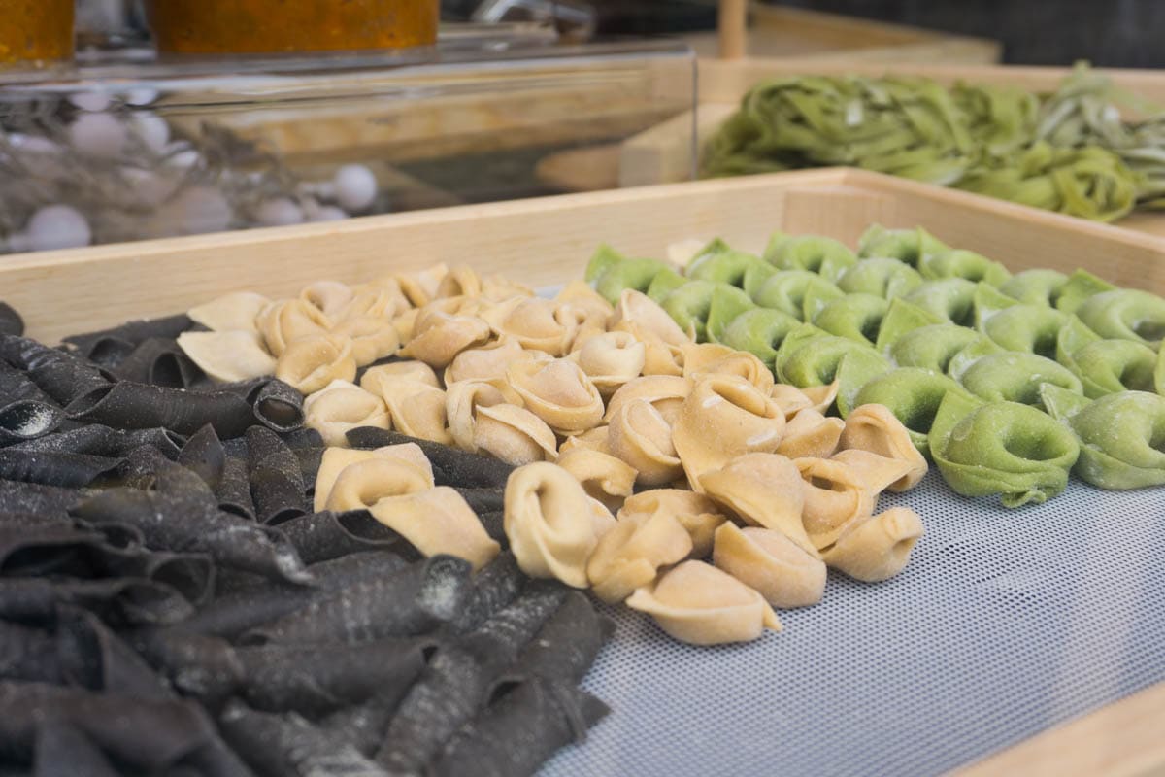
**Question:** What's the camera depth reading for the folded pasta dumpling at (705, 606)? Use a full sentence.
**Answer:** Measured from the camera, the folded pasta dumpling at (705, 606) is 43.9 centimetres away.

**Question:** Is point (808, 441) at a shallower depth than point (809, 293)? Write 1 for yes and 0 for no.
**Answer:** 1

**Question:** How far is point (57, 181) from where the picture was taken? Use a full sentence.
**Answer:** From the viewpoint of this photo, point (57, 181) is 61.9 centimetres away.

**Question:** Estimate how far from the lens point (248, 246) is. Use a full sentence.
**Answer:** The distance between the lens and point (248, 246) is 60.3 centimetres.

**Question:** Say how far the folded pasta dumpling at (705, 606) is from point (808, 441). Use a full sentence.
**Answer:** The direct distance between the folded pasta dumpling at (705, 606) and point (808, 441) works out to 8.0 centimetres.

**Question:** How far does point (248, 246) sit from point (809, 293)? Use a full sentence.
**Answer:** Between point (809, 293) and point (248, 246), the distance is 21.5 centimetres.

